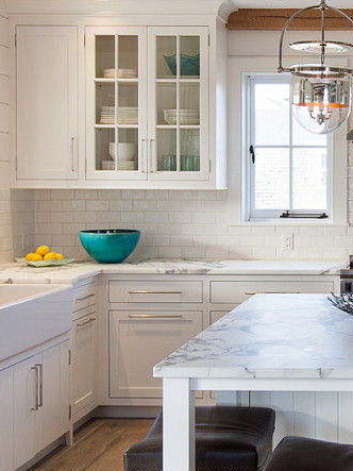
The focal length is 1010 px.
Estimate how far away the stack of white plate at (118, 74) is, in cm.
637.9
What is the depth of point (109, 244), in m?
6.434
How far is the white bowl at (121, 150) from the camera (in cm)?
641.0
